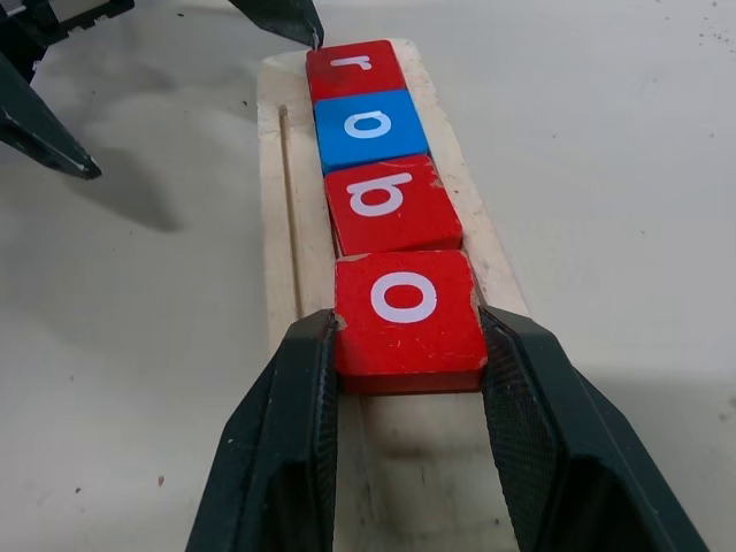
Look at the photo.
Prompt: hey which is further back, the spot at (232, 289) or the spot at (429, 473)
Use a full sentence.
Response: Ranking the spot at (232, 289) and the spot at (429, 473) by depth, the farther comes out as the spot at (232, 289).

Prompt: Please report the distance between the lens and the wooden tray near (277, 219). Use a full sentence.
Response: From the look of it, the wooden tray near (277, 219) is 13.0 cm from the camera.

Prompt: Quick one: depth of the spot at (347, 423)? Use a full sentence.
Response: From the lens, the spot at (347, 423) is about 9.8 cm away.

